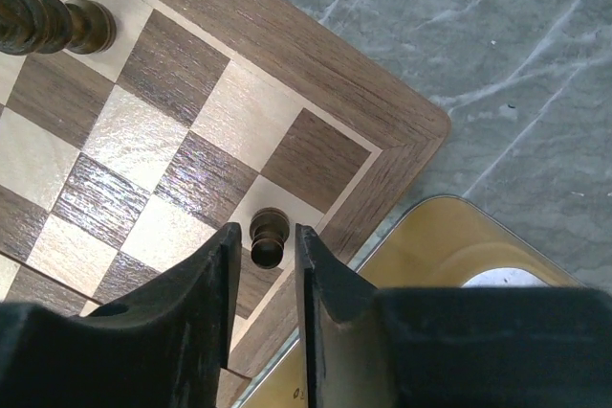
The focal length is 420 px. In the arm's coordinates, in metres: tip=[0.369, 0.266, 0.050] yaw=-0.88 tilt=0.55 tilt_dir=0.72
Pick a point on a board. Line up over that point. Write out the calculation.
Board: pixel (66, 164)
Going straight down, the gripper lands at: (267, 233)
Offset right in the picture ≈ -0.078 m
Offset up in the picture ≈ 0.022 m
Picture right, in the arm's axes = (cos(yaw), sin(yaw)) = (cos(-0.88), sin(-0.88)) = (0.637, -0.771)
Picture up, in the arm's axes = (-sin(yaw), cos(yaw)) = (0.771, 0.637)
Move = offset right × picture right + offset up × picture up = -0.078 × (0.637, -0.771) + 0.022 × (0.771, 0.637) = (-0.033, 0.074) m
New position = tip + move = (0.369, 0.266) + (-0.033, 0.074) = (0.336, 0.340) m
Distance to move = √((-0.033)² + 0.074²) = 0.081 m
Lined up already (within 0.02 m)? 0.081 ≥ 0.02, so no
